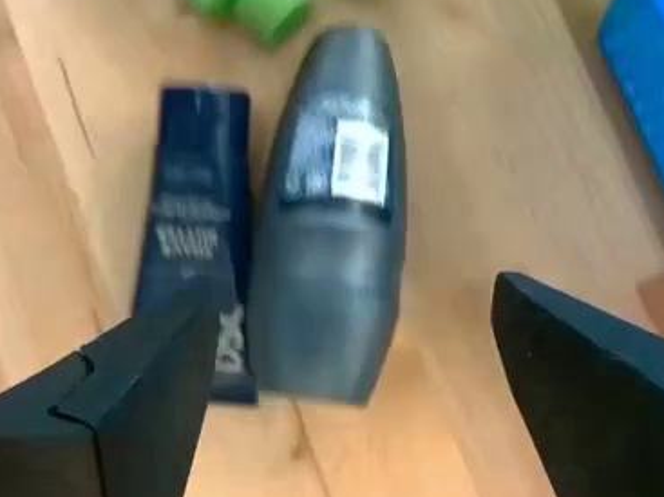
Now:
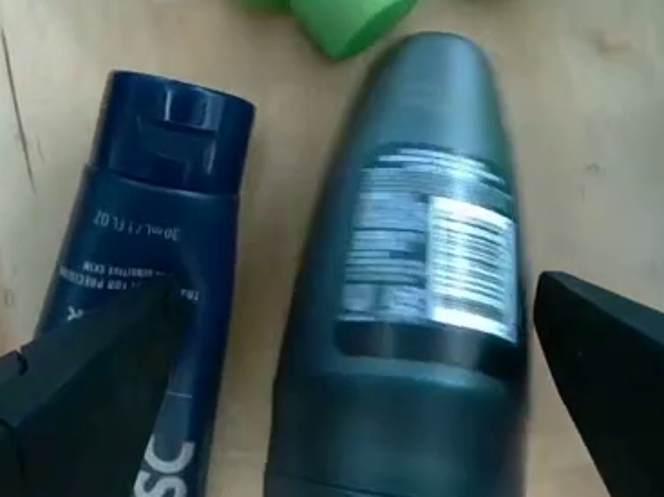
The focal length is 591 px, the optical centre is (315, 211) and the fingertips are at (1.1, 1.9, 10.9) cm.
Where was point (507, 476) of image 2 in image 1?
[386, 275]
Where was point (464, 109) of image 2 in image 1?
[368, 72]
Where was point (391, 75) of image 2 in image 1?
[320, 57]
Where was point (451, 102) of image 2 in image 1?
[359, 69]
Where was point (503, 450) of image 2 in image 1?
[384, 259]
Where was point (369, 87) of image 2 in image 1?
[305, 66]
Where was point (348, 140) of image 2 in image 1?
[293, 99]
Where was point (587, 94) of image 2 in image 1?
[443, 47]
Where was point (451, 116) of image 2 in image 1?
[360, 78]
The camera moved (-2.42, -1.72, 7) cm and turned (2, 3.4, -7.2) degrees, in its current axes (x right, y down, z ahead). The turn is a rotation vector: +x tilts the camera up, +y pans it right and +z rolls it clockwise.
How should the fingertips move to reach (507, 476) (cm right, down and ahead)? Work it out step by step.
In image 1: (386, 275)
Lens distortion: small
Corrected for the turn = (386, 275) rotated by (-2, -3.4, 7.2) degrees = (341, 302)
Parallax in y = 302 - 476 = -174 px
Pixels from centre = 302 - 211 = 91 px
Depth = (focal length * move down - pixels from centre * move ahead) / parallax = (591 * (-1.72) - 91 * 7) / (-174) = (-1016.52 - 637) / (-174) = -1653.52 / (-174) = 9.5 cm
Right of the camera = (x - centre x) * depth / focal length = (507 - 315) * 9.5 / 591 = 3.1 cm
Down from the camera = (y - centre y) * depth / focal length = (476 - 211) * 9.5 / 591 = 4.3 cm
From the fingertips = (right, down, depth) - fingertips = (3.1, 4.3, 9.5) - (1.1, 1.9, 10.9) = (2.0, 2.4, -1.4) cm
Would the fingertips close on that exact spot? no
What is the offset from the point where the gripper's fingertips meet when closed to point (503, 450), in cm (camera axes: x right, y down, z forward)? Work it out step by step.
In image 1: (384, 259)
Lens distortion: small
Corrected for the turn = (384, 259) rotated by (-2, -3.4, 7.2) degrees = (341, 286)
Parallax in y = 286 - 450 = -164 px
Pixels from centre = 286 - 211 = 75 px
Depth = (focal length * move down - pixels from centre * move ahead) / parallax = (591 * (-1.72) - 75 * 7) / (-164) = (-1016.52 - 525) / (-164) = -1541.52 / (-164) = 9.4 cm
Right of the camera = (x - centre x) * depth / focal length = (503 - 315) * 9.4 / 591 = 3.0 cm
Down from the camera = (y - centre y) * depth / focal length = (450 - 211) * 9.4 / 591 = 3.8 cm
From the fingertips = (right, down, depth) - fingertips = (3.0, 3.8, 9.4) - (1.1, 1.9, 10.9) = (1.9, 1.9, -1.5) cm
Would the fingertips close on that exact spot? maybe
